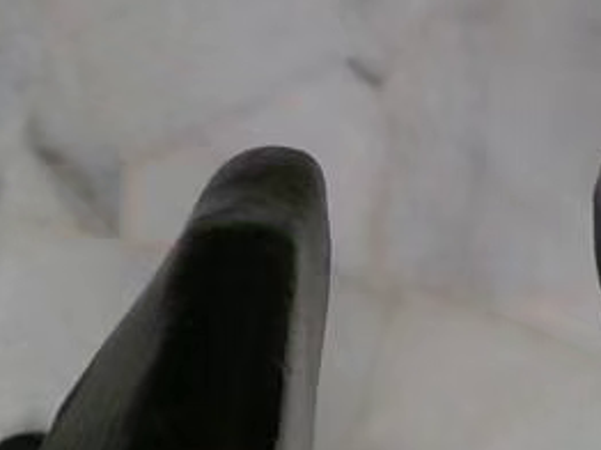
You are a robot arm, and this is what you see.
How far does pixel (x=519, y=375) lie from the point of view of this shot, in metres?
around 0.666 metres
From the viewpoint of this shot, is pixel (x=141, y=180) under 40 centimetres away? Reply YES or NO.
NO
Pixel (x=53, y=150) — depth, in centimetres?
around 74.6 centimetres
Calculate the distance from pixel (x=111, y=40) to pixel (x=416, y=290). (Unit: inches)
around 12.7 inches
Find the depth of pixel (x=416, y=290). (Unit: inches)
around 27.0 inches
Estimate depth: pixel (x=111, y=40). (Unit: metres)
around 0.758 metres
